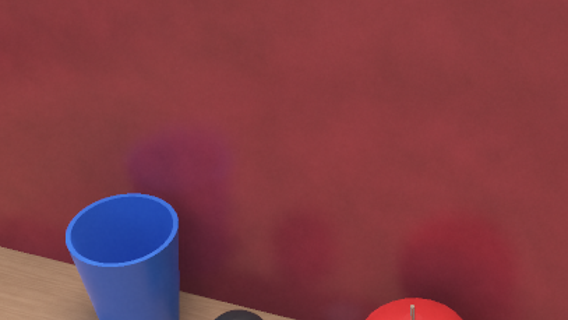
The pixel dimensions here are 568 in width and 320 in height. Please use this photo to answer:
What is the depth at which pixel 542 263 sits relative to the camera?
69.0 centimetres

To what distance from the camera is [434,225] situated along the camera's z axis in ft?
2.320

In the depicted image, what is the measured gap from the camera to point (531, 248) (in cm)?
68.7

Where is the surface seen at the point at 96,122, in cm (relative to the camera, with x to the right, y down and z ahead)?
(-11.4, -2.3, 77.3)

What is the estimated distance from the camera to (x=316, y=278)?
77.5 centimetres

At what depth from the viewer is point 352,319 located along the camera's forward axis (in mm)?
783

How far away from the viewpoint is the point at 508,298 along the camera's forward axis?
71.7 cm

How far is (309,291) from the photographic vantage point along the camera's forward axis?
2.575ft

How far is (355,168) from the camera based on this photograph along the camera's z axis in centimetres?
70.7

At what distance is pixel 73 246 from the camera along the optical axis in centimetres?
76.3
